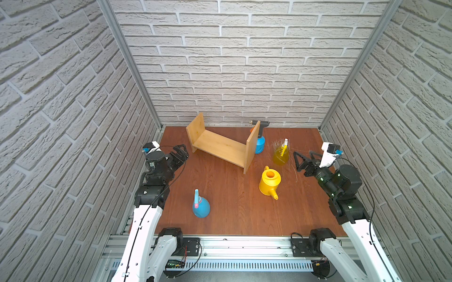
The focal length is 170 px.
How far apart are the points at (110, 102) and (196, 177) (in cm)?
55.1
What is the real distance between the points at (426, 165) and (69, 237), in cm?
124.7
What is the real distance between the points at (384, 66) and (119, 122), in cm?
125.0
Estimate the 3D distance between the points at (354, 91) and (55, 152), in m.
1.333
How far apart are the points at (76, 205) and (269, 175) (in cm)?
78.2
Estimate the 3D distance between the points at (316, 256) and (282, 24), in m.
1.031
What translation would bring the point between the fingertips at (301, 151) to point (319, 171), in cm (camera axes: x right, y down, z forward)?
2.6, 6.7, -9.2
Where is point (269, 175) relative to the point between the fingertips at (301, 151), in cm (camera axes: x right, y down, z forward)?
-9.8, 13.0, 15.9
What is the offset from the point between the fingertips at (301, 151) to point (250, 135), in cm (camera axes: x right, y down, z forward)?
-20.1, -6.9, 8.2
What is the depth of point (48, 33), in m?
0.497
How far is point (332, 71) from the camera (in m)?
0.949
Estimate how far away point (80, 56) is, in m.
0.601
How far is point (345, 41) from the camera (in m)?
0.830
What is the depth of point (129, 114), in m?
0.911
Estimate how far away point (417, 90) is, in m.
0.618
